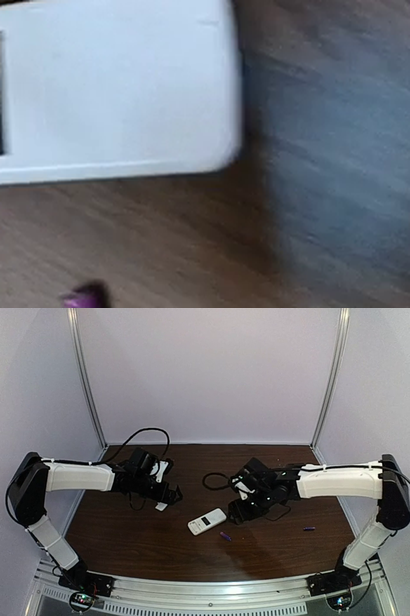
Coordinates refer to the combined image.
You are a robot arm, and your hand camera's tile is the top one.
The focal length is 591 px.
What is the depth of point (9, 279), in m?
0.19
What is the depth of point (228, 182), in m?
0.17
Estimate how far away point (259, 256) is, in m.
0.17
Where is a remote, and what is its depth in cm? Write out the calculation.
Position in the image: (45, 82)
Edges: (34, 1), (45, 182)
Span in the image = sqrt((45 - 34)^2 + (182 - 1)^2) = 181 px
Real span ≈ 5.2 cm
Depth = focal length * real span / span in the image = 591 * 5.2 / 181 = 17.0 cm
